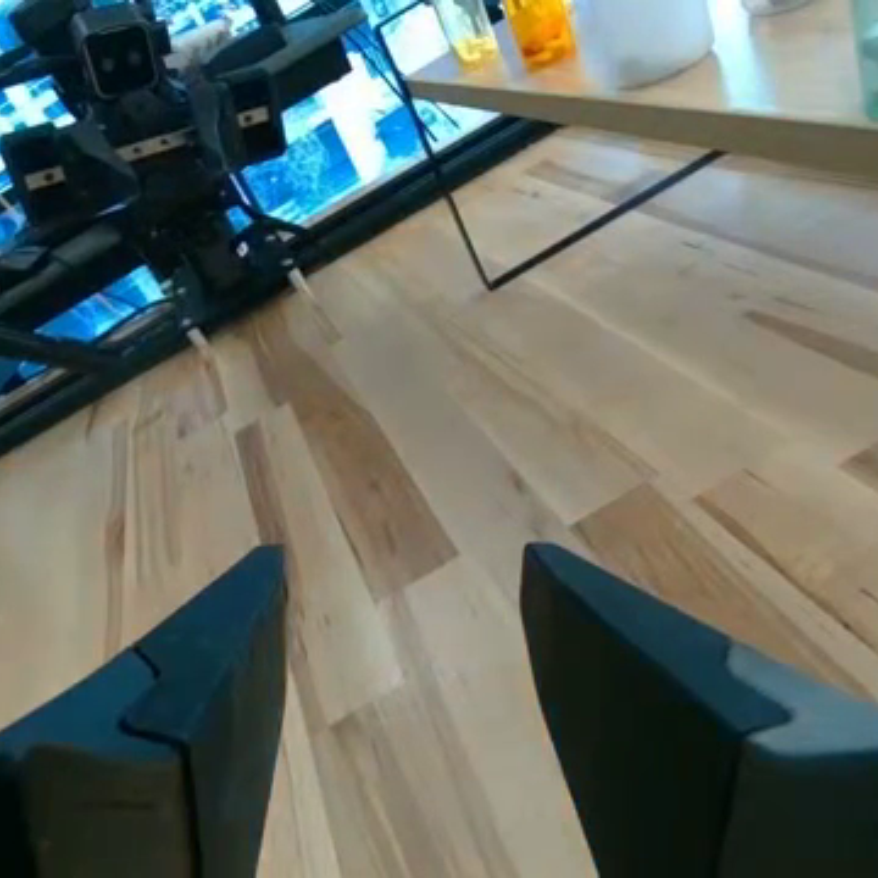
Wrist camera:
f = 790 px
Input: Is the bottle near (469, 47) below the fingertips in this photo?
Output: no
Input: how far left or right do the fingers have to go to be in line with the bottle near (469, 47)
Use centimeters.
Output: right by 5.3 centimeters
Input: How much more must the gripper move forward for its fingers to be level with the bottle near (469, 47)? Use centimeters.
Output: 35.0 centimeters
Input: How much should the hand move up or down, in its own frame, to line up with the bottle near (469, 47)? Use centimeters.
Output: up by 10.3 centimeters
